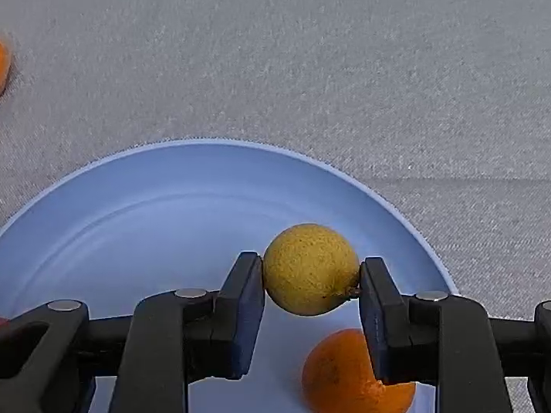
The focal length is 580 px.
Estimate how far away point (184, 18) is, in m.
0.314
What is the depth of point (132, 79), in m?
0.288
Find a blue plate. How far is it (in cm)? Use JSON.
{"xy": [148, 221], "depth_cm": 23.4}
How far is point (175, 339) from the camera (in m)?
0.083
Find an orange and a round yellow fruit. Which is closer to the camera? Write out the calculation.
Orange: pixel (341, 387), depth ≈ 17.5 cm
Round yellow fruit: pixel (311, 269), depth ≈ 13.6 cm
Compare the depths: 13.6 < 17.5
Closer: round yellow fruit
